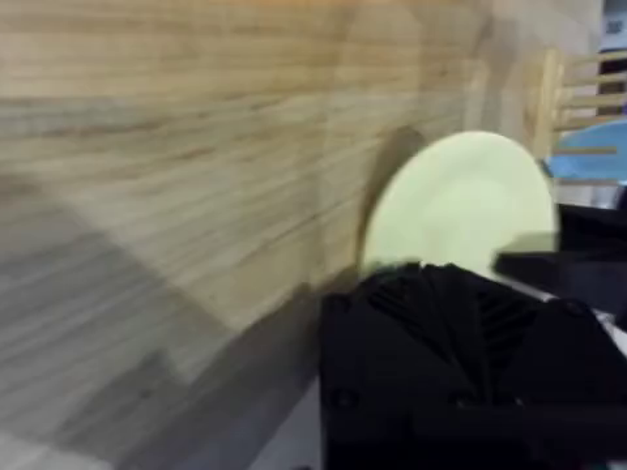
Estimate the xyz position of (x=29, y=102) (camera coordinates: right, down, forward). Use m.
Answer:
(-0.051, -0.024, 0.086)

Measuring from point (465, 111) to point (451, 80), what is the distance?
0.03 m

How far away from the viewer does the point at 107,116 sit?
99 millimetres

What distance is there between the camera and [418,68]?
0.23m

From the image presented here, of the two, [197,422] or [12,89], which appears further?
[197,422]

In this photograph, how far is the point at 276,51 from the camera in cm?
14.1

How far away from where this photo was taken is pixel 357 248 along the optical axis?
0.632 feet

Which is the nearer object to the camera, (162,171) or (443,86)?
(162,171)

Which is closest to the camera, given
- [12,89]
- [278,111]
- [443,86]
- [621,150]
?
[12,89]

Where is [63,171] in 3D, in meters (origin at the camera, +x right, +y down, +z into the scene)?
(-0.048, -0.012, 0.092)

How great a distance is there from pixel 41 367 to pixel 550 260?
0.22 meters

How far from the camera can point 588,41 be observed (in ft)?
2.63

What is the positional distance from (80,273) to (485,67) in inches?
11.80

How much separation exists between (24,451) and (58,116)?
0.06 metres

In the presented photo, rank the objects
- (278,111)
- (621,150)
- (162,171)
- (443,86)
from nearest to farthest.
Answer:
(162,171) → (278,111) → (443,86) → (621,150)

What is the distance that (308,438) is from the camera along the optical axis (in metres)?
0.17

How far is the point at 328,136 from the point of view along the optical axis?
0.17m

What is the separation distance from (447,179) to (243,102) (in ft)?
0.36

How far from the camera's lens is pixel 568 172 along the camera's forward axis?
1.620 ft

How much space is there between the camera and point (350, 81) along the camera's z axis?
17.8 cm

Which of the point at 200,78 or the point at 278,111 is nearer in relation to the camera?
the point at 200,78

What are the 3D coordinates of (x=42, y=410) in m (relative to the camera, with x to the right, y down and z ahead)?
(-0.053, 0.034, 0.092)

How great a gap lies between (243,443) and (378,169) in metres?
0.11
